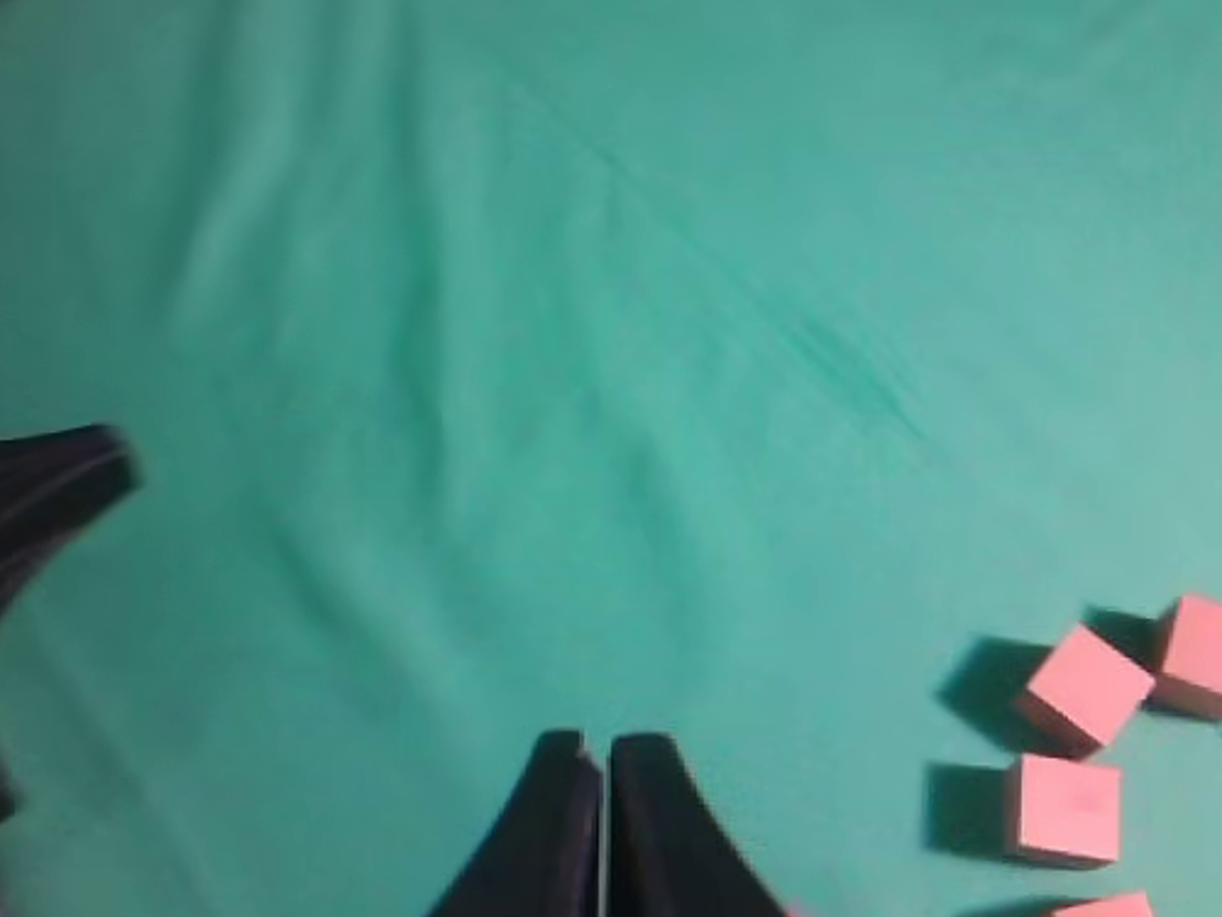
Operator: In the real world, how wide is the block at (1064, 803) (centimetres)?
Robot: Somewhere near 3.5 cm.
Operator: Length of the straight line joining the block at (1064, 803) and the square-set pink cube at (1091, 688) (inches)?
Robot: Close to 1.5 in.
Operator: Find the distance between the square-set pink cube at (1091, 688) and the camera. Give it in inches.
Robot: It's roughly 15.9 in from the lens.
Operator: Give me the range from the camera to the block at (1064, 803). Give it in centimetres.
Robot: Roughly 39.2 cm.
